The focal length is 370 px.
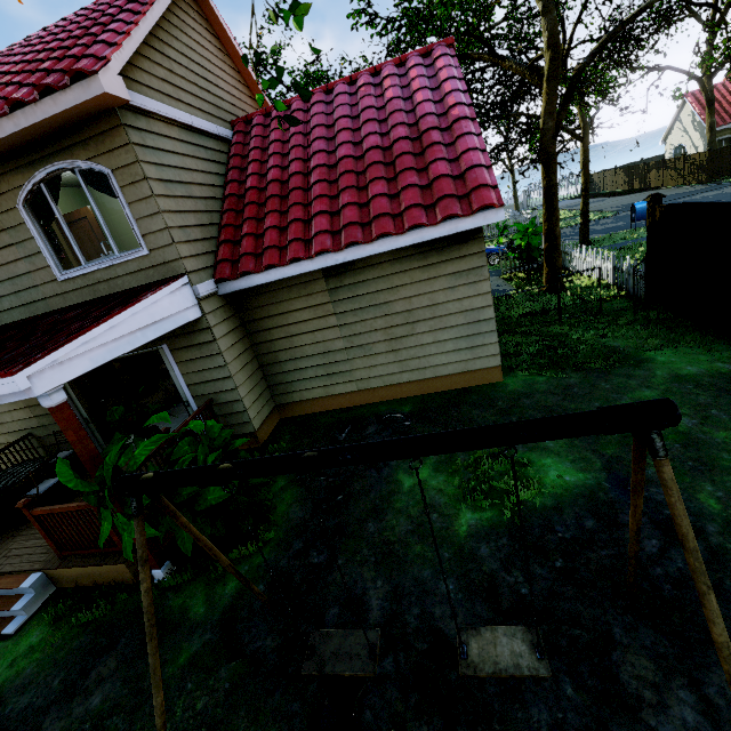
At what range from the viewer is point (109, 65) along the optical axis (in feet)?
16.6

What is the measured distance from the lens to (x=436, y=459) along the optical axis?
5684 millimetres

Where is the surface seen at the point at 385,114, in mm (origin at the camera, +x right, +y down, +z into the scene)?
(402, -5043, 7352)

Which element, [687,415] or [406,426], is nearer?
[687,415]

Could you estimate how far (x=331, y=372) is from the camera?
7863 mm

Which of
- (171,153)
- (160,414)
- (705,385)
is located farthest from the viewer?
(171,153)

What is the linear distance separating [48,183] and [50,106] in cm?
159

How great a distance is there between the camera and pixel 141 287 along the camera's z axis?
21.1 ft

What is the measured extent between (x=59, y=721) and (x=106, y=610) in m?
1.20

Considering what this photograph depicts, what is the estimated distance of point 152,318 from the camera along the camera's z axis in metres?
5.39

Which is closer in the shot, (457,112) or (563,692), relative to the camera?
(563,692)

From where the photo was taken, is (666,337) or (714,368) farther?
(666,337)

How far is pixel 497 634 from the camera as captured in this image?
2615 millimetres

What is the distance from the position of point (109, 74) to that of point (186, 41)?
376 centimetres

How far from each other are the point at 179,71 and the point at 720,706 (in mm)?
11087

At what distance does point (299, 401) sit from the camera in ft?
27.2

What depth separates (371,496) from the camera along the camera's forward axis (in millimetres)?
5309

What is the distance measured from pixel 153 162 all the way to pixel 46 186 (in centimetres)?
189

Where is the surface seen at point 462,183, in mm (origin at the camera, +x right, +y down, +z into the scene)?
(1614, -3047, 6113)

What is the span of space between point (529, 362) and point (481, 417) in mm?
2165

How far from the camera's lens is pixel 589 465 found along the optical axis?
15.6 ft

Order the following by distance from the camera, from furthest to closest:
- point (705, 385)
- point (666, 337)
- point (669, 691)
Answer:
1. point (666, 337)
2. point (705, 385)
3. point (669, 691)

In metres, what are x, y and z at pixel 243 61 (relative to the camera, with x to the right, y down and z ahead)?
(-0.70, -1.76, 2.11)
